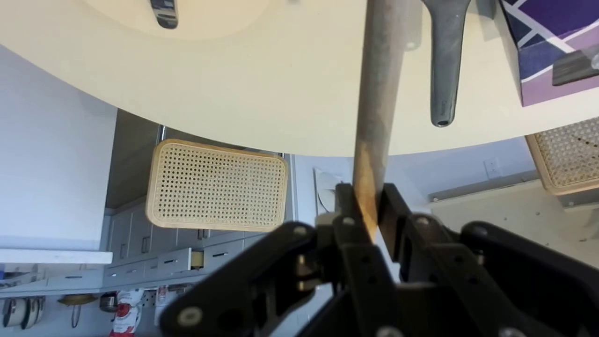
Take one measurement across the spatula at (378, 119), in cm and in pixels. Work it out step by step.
Real span ≈ 1.4 cm
Opposite edges: (357, 117), (393, 121)
Apparent span = sqrt((393 - 357)^2 + (121 - 117)^2) = 36 px
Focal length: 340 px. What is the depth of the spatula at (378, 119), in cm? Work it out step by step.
Depth = focal length * real span / apparent span = 340 * 1.4 / 36 = 13.2 cm
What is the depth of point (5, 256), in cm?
97.2
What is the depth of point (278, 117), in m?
0.620
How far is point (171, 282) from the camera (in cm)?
268.8
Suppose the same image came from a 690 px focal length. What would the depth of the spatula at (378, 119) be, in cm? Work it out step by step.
Depth = focal length * real span / apparent span = 690 * 1.4 / 36 = 26.8 cm
